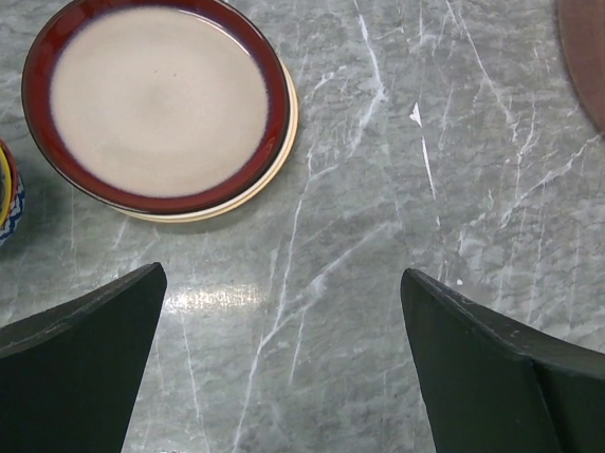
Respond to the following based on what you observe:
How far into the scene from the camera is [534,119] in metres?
0.406

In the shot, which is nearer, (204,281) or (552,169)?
(204,281)

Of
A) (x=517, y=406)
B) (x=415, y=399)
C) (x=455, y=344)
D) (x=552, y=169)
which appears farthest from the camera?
(x=552, y=169)

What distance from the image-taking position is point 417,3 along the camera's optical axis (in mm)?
435

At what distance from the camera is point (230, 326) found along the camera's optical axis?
32.9 centimetres

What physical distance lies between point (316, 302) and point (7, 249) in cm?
25.6

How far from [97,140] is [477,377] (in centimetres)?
32.0

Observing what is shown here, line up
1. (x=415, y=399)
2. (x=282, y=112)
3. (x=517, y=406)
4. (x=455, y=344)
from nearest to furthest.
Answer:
(x=517, y=406) → (x=455, y=344) → (x=415, y=399) → (x=282, y=112)

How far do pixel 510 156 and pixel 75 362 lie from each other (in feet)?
1.317

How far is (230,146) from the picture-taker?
345mm

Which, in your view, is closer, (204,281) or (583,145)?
(204,281)

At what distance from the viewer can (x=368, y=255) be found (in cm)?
35.4

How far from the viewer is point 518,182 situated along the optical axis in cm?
38.5

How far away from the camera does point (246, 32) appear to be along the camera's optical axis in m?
0.363

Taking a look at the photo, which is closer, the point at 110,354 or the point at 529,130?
the point at 110,354

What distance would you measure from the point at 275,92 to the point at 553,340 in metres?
0.319

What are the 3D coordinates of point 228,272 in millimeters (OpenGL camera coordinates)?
(-61, -38, -341)

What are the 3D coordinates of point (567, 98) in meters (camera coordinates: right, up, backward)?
(0.267, 0.129, -0.416)

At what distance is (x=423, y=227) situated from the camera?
365 mm

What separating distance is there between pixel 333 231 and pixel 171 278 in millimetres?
140

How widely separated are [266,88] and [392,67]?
0.135 meters

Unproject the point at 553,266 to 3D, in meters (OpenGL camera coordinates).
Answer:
(0.222, -0.035, -0.364)

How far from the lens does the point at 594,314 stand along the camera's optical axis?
35.5 cm
